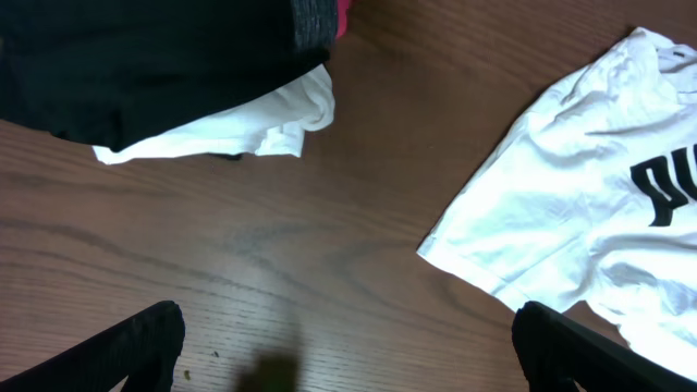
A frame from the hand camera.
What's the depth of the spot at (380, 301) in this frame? Roughly 36.6 cm
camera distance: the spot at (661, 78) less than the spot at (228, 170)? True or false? False
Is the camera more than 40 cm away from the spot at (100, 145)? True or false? False
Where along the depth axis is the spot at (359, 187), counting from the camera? Roughly 35.8 cm
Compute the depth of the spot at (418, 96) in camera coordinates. Roughly 36.4 cm
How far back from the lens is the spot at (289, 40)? Roughly 25.5 cm
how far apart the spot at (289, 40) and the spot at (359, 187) Roughly 15.6 cm
